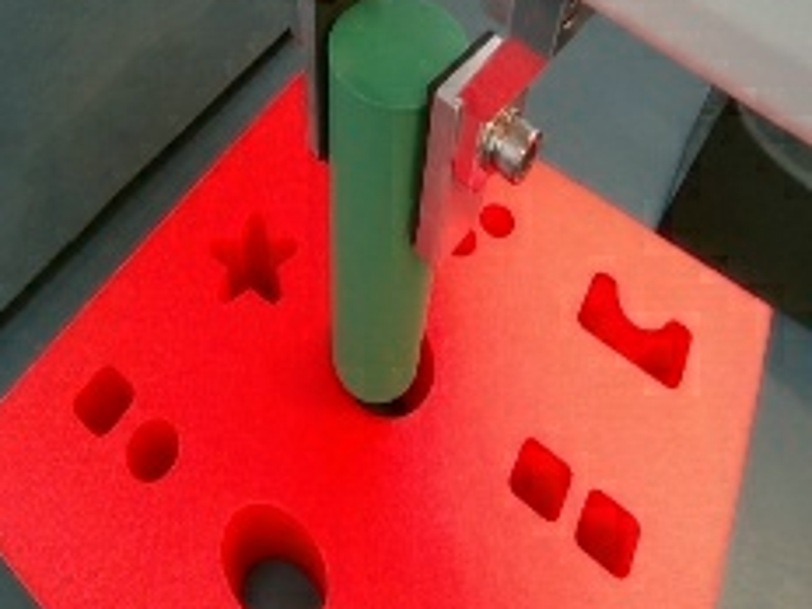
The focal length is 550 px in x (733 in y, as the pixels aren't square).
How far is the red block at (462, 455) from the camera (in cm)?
19.4
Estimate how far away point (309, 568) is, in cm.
20.2
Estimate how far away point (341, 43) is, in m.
0.126
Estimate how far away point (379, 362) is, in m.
0.176
